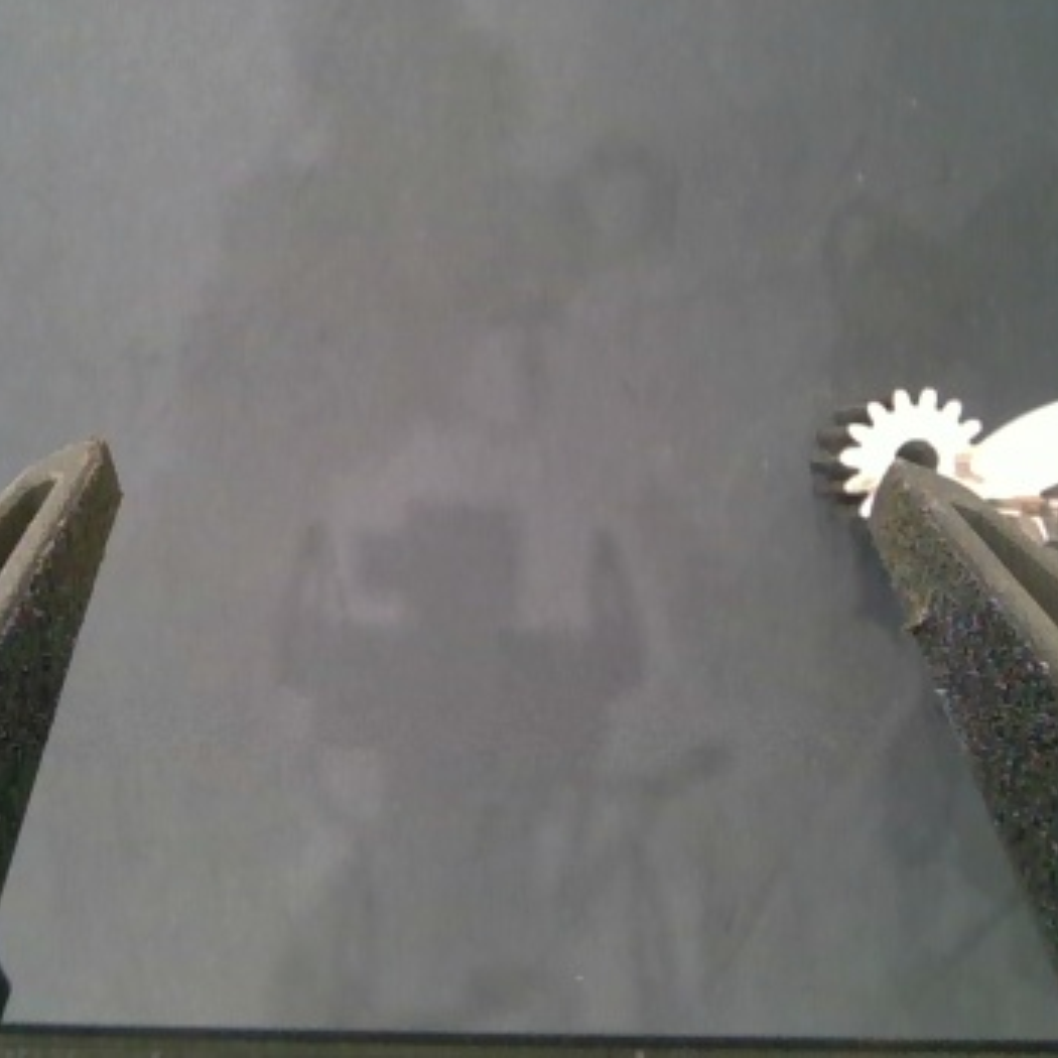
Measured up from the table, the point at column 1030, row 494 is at 1 inch.
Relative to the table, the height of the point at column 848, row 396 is 0 inches.
